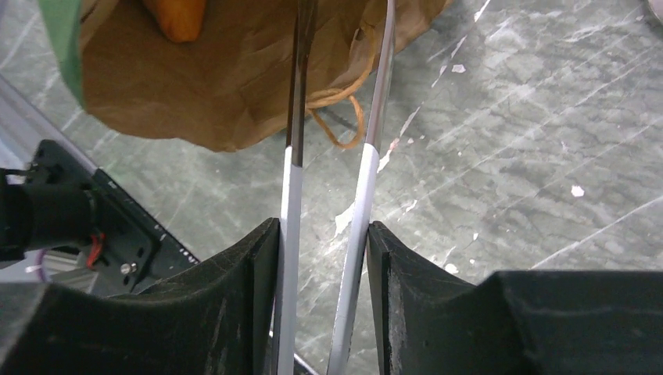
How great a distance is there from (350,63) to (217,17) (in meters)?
0.126

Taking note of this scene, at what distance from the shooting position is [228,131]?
0.259 metres

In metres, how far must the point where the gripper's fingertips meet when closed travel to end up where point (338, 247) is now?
0.124

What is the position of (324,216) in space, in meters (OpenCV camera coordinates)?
(-0.011, 0.025, 0.274)

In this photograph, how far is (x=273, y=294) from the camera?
137 millimetres

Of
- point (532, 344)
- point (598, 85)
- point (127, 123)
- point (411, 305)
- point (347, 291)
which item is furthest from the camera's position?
point (598, 85)

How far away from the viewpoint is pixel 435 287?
72 mm

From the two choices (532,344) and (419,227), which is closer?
(532,344)

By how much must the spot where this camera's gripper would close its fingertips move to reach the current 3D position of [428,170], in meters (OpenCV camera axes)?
(0.072, -0.030, 0.097)

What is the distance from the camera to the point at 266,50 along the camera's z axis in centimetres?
27.7

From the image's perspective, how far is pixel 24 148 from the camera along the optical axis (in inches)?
15.83

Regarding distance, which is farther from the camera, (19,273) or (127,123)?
(19,273)

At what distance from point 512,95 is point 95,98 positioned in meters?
0.253

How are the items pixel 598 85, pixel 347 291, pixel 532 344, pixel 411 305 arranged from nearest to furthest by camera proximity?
pixel 532 344 → pixel 411 305 → pixel 347 291 → pixel 598 85

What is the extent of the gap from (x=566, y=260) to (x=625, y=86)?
114 mm

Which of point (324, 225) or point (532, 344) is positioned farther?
point (324, 225)

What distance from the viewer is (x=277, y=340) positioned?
128 mm

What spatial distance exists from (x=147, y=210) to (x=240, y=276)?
0.966ft

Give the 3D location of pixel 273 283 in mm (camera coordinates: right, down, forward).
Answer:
(-26, 40, 138)

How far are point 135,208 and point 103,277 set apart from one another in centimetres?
8.2

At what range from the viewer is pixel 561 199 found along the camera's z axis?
218mm

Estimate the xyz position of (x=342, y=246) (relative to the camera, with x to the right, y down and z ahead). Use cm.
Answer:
(0.4, 4.8, 26.8)

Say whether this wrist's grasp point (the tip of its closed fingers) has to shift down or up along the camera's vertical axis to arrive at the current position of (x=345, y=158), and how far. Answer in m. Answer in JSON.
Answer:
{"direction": "up", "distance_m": 0.040}

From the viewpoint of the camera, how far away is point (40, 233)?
296mm

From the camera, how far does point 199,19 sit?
0.913ft

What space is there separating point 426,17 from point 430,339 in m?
0.237

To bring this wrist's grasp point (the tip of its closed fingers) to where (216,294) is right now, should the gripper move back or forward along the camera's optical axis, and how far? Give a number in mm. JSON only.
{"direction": "back", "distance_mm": 72}
